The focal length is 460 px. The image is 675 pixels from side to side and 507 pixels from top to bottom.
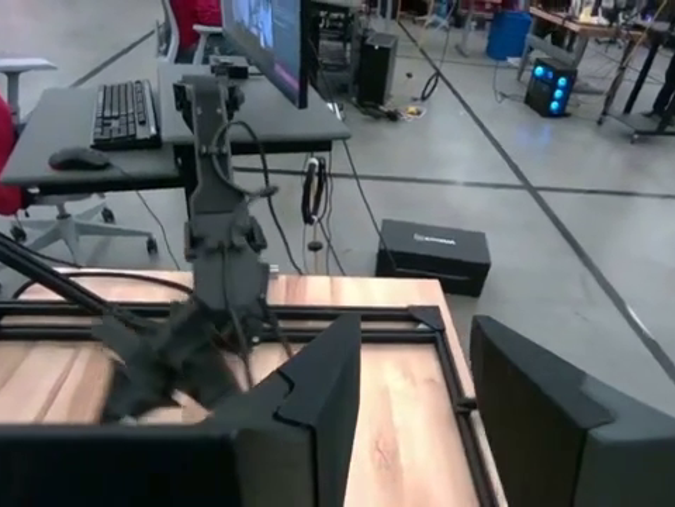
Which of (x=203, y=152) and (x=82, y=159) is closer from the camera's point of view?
(x=203, y=152)

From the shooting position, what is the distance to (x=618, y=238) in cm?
290.4

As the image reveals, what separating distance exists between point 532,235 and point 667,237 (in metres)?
1.032

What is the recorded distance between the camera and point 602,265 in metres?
2.633

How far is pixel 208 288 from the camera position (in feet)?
1.406

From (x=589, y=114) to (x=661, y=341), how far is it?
3585mm

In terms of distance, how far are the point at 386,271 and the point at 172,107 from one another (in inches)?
52.54

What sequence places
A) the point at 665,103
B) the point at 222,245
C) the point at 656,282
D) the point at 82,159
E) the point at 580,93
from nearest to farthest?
the point at 222,245
the point at 82,159
the point at 656,282
the point at 665,103
the point at 580,93

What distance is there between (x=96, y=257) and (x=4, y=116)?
0.881m

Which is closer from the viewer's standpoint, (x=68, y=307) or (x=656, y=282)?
(x=68, y=307)

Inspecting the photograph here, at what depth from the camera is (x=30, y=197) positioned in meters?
1.689

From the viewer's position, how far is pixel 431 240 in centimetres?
227.2

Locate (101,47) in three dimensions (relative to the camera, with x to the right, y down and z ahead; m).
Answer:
(-2.284, -2.007, 4.619)

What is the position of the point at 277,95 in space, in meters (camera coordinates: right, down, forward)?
(-0.174, -0.468, 1.370)

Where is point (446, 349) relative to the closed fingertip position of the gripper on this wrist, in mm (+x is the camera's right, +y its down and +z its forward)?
(172, 149, 676)

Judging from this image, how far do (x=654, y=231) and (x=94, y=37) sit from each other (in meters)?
5.407

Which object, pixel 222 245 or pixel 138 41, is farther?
pixel 138 41

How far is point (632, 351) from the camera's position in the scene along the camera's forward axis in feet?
6.803

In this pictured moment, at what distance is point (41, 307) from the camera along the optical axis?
79.0cm

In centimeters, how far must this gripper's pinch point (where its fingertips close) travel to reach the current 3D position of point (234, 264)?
35.2

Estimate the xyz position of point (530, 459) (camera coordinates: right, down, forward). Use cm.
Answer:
(3.2, 3.4, 7.2)

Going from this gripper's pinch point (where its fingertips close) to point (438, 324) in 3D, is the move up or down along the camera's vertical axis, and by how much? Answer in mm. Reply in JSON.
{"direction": "down", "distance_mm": 110}

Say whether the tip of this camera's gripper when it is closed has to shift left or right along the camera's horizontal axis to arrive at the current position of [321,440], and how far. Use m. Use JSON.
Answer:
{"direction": "left", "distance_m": 0.021}

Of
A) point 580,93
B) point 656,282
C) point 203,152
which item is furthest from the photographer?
point 580,93

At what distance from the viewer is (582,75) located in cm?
504.7

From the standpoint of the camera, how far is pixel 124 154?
3.755 feet

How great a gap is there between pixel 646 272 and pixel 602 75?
3.458 meters
